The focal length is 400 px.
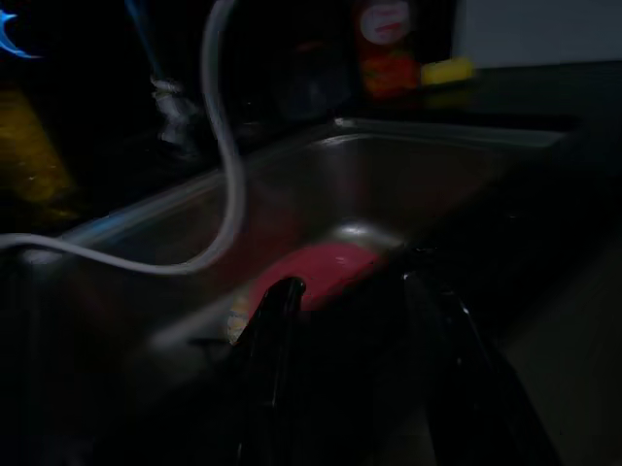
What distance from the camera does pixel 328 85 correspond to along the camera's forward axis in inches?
26.68

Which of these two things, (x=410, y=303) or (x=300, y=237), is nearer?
(x=410, y=303)

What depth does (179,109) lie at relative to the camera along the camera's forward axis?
0.538 m

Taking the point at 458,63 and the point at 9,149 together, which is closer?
the point at 9,149

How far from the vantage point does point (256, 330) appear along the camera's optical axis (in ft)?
0.268

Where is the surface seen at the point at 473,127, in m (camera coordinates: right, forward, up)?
(0.200, 0.488, 0.129)

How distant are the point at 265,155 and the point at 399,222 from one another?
239 millimetres

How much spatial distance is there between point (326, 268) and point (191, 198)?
229mm

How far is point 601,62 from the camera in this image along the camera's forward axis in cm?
54.5

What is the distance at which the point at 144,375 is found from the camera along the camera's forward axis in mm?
517

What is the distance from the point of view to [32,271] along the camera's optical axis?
457 millimetres

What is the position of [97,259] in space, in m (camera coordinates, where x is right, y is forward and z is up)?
(-0.266, 0.485, -0.035)

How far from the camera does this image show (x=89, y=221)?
1.676ft

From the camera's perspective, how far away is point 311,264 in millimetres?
638

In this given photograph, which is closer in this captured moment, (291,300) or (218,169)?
(291,300)

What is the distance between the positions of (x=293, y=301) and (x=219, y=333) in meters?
0.516

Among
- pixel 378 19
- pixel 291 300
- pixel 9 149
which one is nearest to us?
pixel 291 300

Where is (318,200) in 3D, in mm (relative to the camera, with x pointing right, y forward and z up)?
(9, 669, 52)

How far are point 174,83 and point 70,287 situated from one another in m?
0.301

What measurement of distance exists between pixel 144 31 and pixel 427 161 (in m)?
0.414

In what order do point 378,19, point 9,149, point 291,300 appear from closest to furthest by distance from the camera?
point 291,300 → point 9,149 → point 378,19

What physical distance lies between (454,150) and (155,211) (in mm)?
403

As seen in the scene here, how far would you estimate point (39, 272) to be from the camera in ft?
1.499
